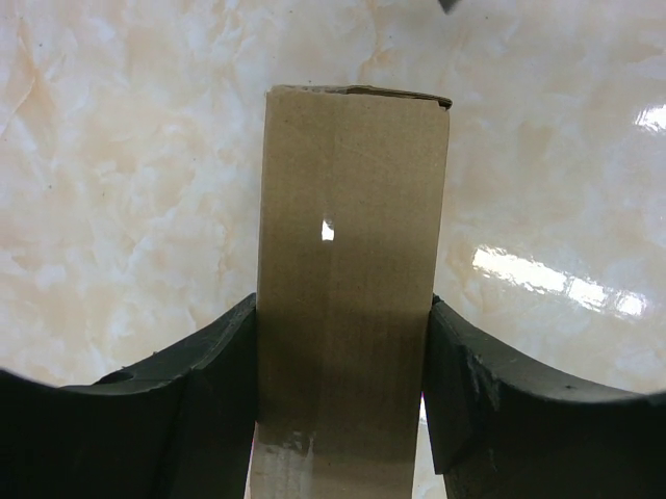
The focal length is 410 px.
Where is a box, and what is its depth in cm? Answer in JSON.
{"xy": [355, 155], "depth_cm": 11.1}
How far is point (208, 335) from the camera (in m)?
0.101
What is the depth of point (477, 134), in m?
0.193
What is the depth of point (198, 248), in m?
0.232
